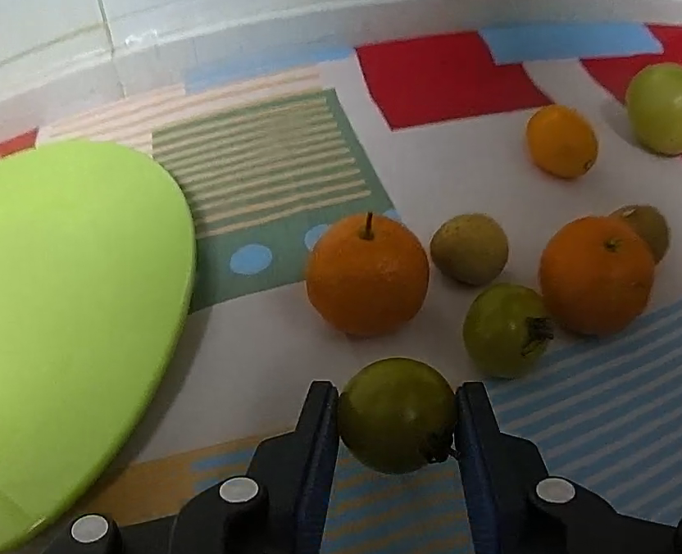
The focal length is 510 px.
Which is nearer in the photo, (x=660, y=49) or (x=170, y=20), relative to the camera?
(x=170, y=20)

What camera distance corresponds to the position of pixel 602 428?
138 mm

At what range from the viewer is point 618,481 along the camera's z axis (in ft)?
0.414

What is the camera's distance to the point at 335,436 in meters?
0.111

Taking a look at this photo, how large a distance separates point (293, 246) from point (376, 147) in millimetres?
75

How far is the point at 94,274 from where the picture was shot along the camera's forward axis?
0.625ft

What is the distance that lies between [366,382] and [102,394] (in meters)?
0.090

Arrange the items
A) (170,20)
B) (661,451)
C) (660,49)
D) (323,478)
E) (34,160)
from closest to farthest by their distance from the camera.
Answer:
(323,478) < (661,451) < (34,160) < (170,20) < (660,49)

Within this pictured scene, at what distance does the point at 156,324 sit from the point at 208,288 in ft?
0.112

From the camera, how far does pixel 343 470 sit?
140 millimetres

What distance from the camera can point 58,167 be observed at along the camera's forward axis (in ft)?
0.755

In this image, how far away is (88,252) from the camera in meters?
0.199

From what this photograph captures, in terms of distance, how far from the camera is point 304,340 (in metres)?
0.172

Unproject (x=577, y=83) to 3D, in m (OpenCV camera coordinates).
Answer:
(0.150, -0.126, 0.282)

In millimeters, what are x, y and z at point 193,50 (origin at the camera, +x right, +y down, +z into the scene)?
(-93, -136, 276)

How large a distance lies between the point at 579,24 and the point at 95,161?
0.339 m

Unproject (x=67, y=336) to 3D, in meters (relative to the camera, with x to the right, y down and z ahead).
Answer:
(-0.106, 0.023, 0.173)

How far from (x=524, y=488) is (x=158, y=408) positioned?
122 millimetres

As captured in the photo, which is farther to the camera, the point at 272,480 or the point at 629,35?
the point at 629,35

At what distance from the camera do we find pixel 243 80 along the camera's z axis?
11.06 inches

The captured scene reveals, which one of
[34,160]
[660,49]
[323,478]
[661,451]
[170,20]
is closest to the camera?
[323,478]

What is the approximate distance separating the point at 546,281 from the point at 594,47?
0.812 ft

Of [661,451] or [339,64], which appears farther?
[339,64]
